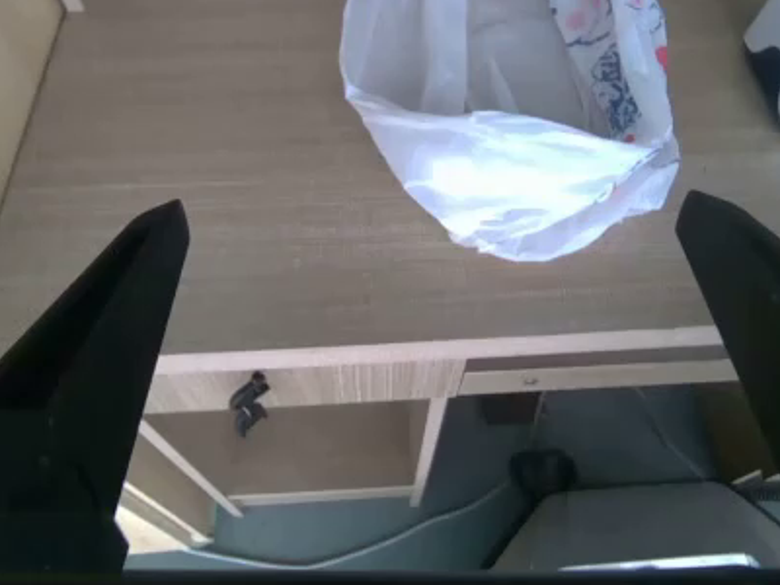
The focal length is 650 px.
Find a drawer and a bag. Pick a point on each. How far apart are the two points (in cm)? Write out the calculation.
Drawer: pixel (420, 379), depth ~ 48.5 cm
Bag: pixel (502, 38), depth ~ 52.9 cm
Offset in the image plane ~ 27.8 cm
Depth offset = 52.9 - 48.5 = 4.4 cm
Straight-line distance = sqrt(offset in the image plane**2 + depth offset**2) = sqrt(27.8**2 + 4.4**2) = 28.1 cm
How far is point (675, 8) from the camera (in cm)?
56.3
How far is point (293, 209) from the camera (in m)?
0.444
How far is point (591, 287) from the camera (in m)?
0.411
